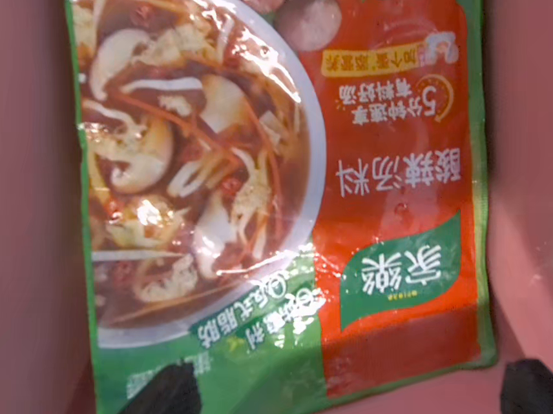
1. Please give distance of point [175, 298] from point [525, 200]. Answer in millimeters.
The actual distance between point [175, 298] and point [525, 200] is close to 121mm.
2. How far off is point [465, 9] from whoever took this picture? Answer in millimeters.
Relative to the camera, point [465, 9] sits at a depth of 141mm.
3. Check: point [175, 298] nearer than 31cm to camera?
yes
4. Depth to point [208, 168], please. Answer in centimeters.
Point [208, 168] sits 15cm from the camera.
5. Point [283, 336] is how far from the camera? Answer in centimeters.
Relative to the camera, point [283, 336] sits at a depth of 16cm.
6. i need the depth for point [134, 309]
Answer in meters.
From the lens, point [134, 309] is about 0.15m away.
